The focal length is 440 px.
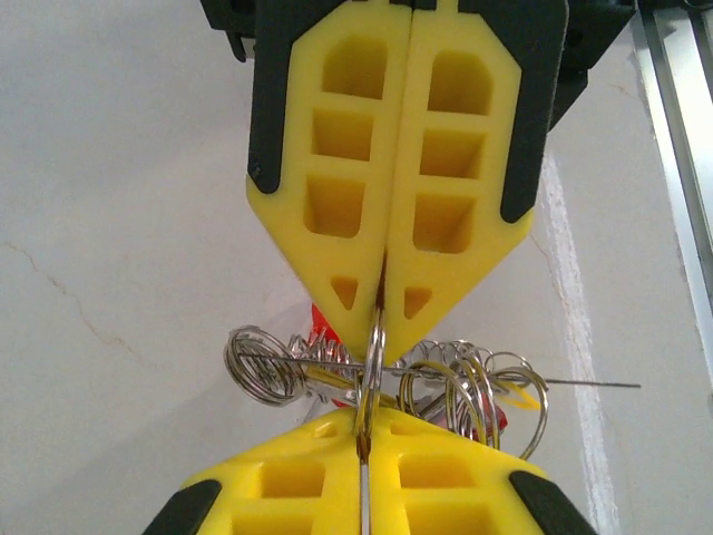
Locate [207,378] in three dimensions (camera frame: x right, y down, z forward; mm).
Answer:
(-90, 67, 265)

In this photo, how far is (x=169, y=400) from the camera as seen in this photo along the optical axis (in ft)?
0.864

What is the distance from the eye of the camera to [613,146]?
276 mm

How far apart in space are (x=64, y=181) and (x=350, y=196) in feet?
1.002

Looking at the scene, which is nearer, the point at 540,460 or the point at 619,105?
the point at 540,460

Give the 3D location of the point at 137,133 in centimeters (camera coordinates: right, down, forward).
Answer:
(-15.4, -9.4, 30.6)

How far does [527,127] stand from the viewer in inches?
2.92

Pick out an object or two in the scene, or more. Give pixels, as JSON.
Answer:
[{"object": "keyring", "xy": [544, 418]}]

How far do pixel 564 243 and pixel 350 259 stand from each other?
0.227 meters

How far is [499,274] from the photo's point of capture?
26.4 centimetres

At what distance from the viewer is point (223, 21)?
10.8cm

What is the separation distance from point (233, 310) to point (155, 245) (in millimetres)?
70

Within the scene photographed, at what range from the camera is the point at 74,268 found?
0.287m

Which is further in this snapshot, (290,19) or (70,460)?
(70,460)

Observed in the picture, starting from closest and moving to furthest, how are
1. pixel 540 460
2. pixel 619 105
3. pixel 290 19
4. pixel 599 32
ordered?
pixel 290 19 < pixel 599 32 < pixel 540 460 < pixel 619 105

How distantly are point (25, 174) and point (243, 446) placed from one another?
0.245 meters

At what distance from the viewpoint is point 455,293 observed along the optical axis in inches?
3.08

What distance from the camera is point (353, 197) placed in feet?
0.262
